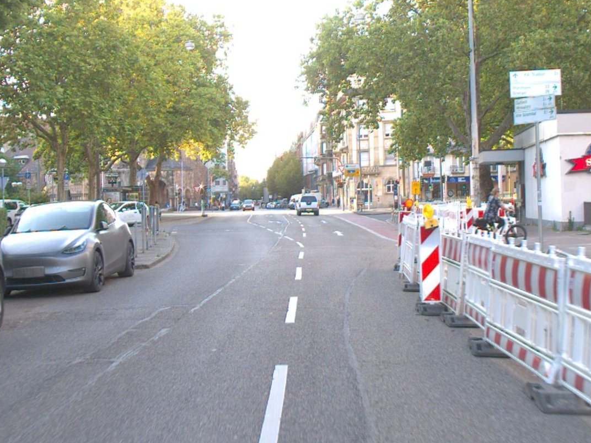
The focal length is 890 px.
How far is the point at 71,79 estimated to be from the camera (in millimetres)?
53830

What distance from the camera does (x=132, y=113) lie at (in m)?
65.4

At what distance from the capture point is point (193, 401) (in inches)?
279

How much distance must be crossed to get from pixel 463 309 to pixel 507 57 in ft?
98.5

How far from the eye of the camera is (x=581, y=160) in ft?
112

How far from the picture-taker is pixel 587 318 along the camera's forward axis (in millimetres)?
6652

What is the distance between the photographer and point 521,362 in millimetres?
8043

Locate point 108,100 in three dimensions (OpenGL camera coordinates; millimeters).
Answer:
(-12254, 7604, -58276)

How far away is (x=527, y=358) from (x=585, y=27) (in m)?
37.7

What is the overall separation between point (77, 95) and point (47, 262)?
137 ft

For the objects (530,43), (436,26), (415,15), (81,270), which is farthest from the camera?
(415,15)

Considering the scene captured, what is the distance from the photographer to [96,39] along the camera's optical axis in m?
56.0

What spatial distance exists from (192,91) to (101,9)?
21.7 m

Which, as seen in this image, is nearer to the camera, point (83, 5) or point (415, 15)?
point (415, 15)

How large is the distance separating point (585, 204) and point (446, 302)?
77.4 ft

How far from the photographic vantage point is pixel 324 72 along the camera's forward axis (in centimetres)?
4899

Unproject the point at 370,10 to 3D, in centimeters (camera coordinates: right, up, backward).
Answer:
(398, 1061, -4664)

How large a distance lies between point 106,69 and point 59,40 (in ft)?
14.5

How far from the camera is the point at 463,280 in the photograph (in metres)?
11.3

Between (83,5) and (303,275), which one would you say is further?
(83,5)

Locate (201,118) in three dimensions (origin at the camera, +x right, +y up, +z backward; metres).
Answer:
(-7.21, 7.58, -68.19)

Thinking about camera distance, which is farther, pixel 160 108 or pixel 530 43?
pixel 160 108

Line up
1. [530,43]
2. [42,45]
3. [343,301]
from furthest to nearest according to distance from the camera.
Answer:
1. [42,45]
2. [530,43]
3. [343,301]
